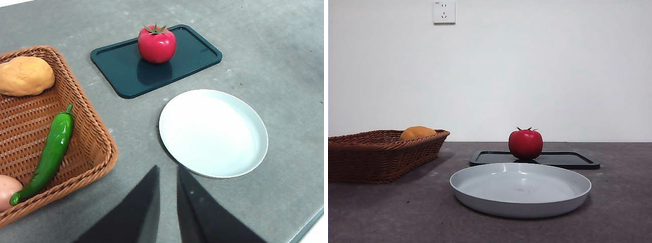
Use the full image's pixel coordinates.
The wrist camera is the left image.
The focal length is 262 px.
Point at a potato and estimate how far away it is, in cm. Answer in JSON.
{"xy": [22, 76], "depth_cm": 42.0}
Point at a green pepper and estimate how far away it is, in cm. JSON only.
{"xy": [51, 153], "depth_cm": 36.7}
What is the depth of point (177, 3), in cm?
77.2
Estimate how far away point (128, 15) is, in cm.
69.9
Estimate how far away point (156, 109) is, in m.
0.49
